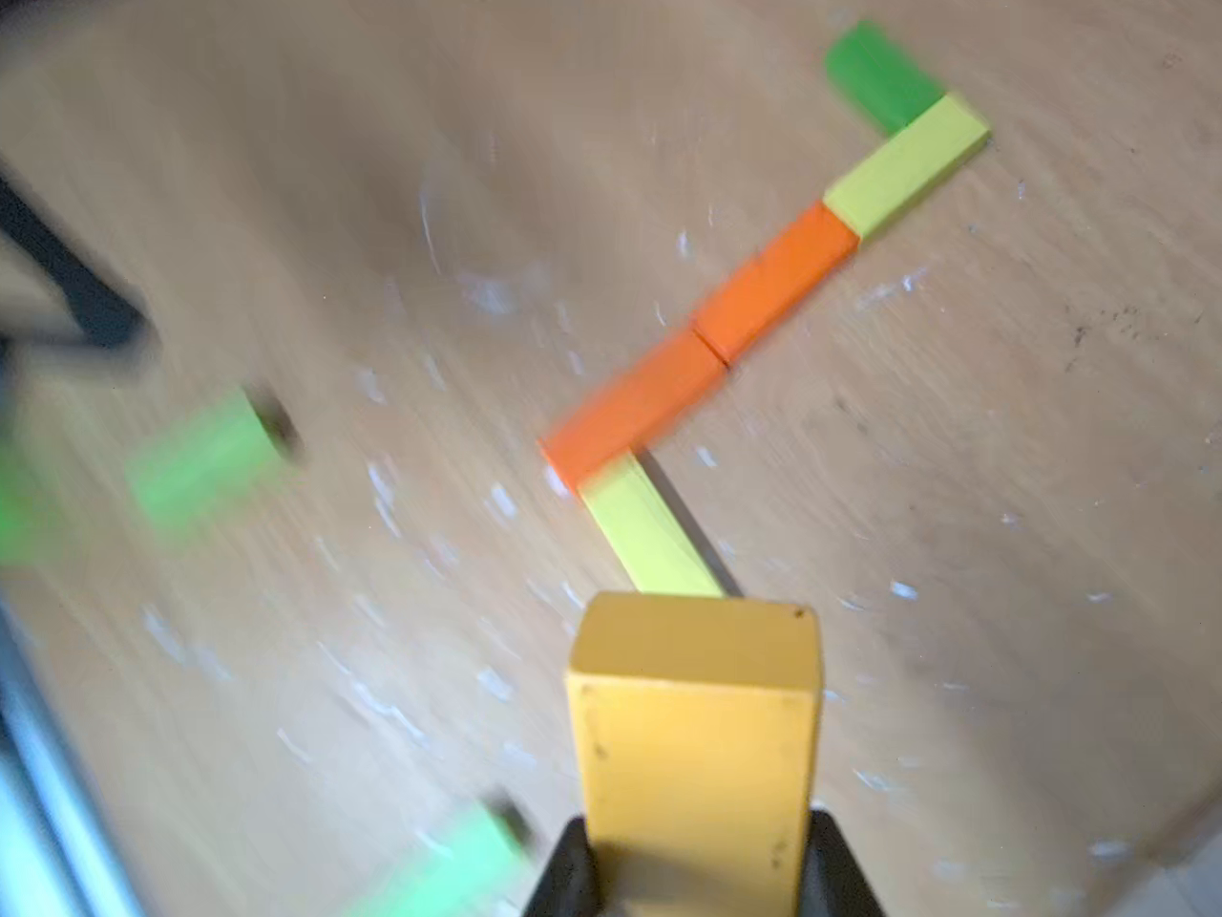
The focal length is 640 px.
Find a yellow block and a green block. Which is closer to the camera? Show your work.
Yellow block: pixel (689, 673), depth: about 7.6 cm
Green block: pixel (874, 73), depth: about 33.9 cm
Depths: 7.6 < 33.9
Closer to the camera: yellow block
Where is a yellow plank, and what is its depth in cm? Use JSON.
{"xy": [632, 515], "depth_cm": 28.3}
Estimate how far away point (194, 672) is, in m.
0.279
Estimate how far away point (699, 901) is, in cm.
8.9
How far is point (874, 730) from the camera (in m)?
0.265
